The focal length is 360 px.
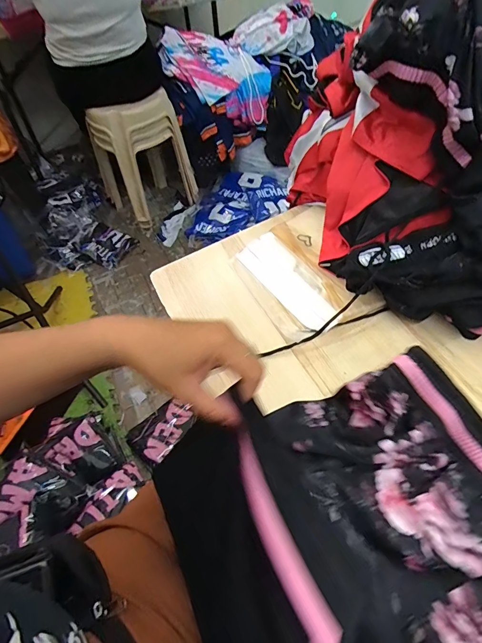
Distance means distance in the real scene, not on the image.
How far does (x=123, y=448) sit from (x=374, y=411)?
89.9 cm

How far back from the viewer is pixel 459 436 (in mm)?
367

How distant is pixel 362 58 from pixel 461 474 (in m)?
0.498

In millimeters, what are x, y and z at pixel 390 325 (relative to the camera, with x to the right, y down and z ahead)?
(203, 5, 494)

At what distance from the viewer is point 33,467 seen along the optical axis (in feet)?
2.760

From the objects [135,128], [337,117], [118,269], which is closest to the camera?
[337,117]

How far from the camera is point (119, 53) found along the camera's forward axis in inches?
49.52

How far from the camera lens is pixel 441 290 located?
17.68 inches

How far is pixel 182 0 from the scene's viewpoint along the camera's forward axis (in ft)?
5.204

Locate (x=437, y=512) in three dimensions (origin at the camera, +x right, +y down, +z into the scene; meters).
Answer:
(0.182, 0.177, 0.336)

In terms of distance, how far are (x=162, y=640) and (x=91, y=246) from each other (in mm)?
1572

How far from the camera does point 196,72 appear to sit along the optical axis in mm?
1454

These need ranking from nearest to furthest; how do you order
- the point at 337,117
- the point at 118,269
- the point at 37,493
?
the point at 337,117 < the point at 37,493 < the point at 118,269

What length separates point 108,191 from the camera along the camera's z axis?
5.770 feet

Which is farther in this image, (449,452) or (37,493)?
(37,493)

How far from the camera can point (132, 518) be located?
466 mm

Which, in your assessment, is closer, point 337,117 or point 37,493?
point 337,117

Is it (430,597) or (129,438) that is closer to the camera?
(430,597)

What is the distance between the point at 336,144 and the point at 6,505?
0.993m

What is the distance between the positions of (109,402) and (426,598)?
1.052 metres

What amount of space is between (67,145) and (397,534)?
2.738m

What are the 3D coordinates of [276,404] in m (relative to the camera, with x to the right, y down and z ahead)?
(0.044, 0.101, 0.445)

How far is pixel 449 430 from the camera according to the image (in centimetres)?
37.0
